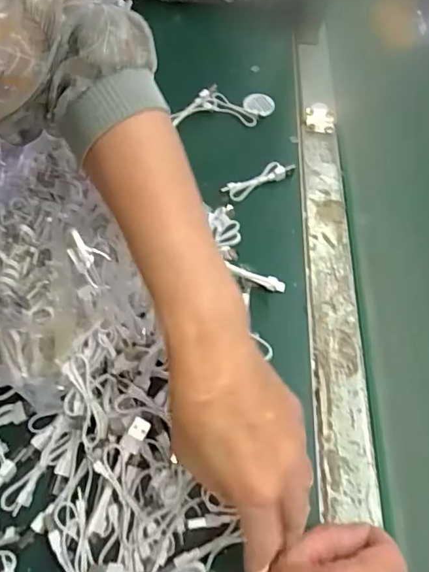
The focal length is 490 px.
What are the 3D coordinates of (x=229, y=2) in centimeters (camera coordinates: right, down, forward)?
(2.0, -37.5, 59.1)

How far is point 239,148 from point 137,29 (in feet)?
0.819

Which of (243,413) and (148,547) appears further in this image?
(148,547)

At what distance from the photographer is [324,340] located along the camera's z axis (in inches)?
16.80

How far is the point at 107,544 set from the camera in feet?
1.172

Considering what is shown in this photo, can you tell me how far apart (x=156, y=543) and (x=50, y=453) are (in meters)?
0.098

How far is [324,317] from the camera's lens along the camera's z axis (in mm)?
435

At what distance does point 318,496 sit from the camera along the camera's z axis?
379mm

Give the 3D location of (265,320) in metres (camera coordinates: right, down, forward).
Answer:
(0.043, 0.027, 0.429)

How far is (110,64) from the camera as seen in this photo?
263mm

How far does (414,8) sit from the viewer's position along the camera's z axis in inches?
22.44

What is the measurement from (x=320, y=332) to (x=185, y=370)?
0.639 ft

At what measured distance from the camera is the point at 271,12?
0.593 metres

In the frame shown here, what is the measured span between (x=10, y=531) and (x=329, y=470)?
225 millimetres

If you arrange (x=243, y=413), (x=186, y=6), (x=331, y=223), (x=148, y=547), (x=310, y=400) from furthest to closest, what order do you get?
(x=186, y=6), (x=331, y=223), (x=310, y=400), (x=148, y=547), (x=243, y=413)

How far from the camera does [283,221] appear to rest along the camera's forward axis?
46.4cm

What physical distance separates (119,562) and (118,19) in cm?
34.2

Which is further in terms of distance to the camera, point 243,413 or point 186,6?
point 186,6

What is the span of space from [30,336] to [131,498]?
0.418 ft

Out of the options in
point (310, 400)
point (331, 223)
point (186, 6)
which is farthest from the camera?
point (186, 6)

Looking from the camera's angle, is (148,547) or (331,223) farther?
(331,223)

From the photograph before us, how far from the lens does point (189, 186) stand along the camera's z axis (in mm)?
289

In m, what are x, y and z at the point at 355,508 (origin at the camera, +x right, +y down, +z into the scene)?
(0.099, 0.152, 0.377)
